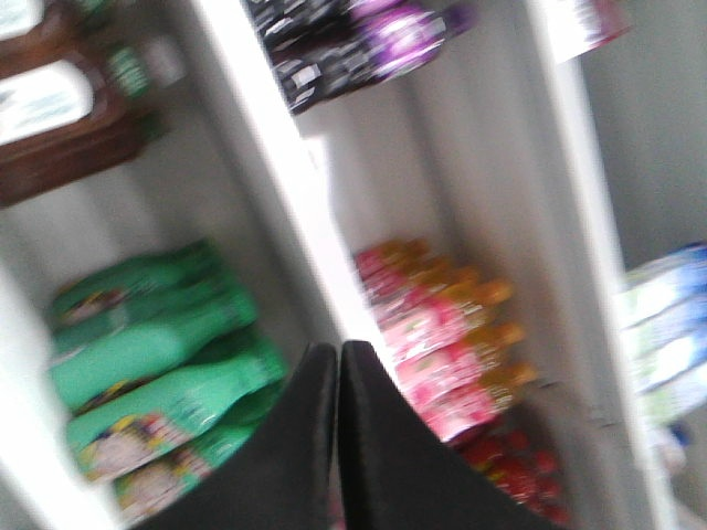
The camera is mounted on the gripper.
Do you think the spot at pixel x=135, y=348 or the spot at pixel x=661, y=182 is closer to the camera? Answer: spot at pixel x=135, y=348
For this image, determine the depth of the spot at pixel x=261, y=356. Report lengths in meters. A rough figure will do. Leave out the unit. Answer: 0.55
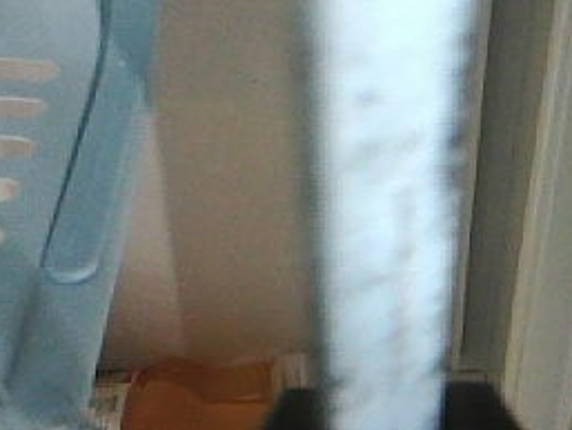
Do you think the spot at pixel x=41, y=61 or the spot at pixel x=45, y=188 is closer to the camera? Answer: spot at pixel x=45, y=188
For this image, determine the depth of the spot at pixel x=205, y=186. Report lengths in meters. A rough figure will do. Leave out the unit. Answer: 0.59
